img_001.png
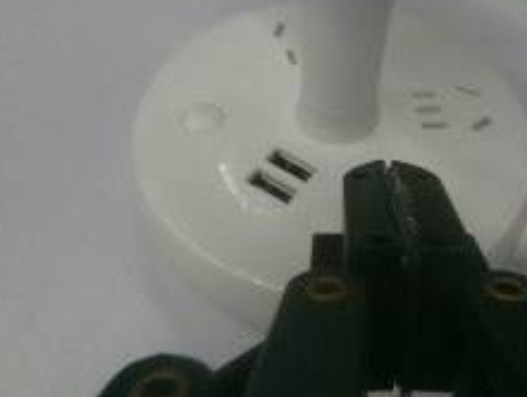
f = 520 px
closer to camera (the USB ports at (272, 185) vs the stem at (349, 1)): The stem.
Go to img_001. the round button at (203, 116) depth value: 6.0 in.
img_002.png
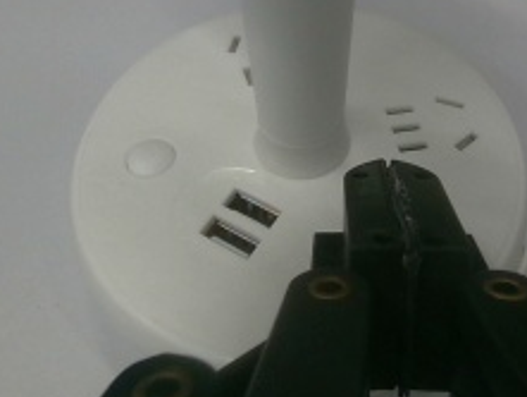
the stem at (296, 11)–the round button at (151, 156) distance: 2.4 in.
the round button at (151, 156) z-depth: 5.4 in.
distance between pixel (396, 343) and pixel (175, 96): 3.8 in.
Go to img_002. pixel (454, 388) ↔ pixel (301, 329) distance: 1.1 in.
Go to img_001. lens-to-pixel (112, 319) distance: 5.9 in.
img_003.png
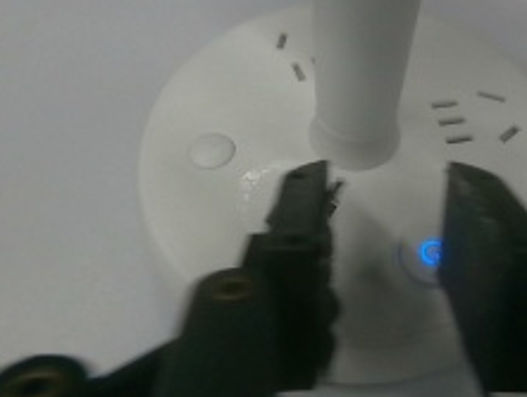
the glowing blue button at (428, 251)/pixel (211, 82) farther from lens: Pixel (211, 82).
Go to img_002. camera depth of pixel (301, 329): 2.6 in.
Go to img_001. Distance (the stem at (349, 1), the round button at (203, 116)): 2.3 in.
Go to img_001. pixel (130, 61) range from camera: 8.3 in.
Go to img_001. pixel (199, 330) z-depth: 5.8 in.
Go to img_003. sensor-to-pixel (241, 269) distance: 3.0 in.
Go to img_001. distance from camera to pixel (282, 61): 6.4 in.
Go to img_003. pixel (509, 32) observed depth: 7.8 in.
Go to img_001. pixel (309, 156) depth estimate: 5.6 in.
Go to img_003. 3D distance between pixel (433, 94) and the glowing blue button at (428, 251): 2.0 in.
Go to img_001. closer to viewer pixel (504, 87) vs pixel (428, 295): Pixel (428, 295).
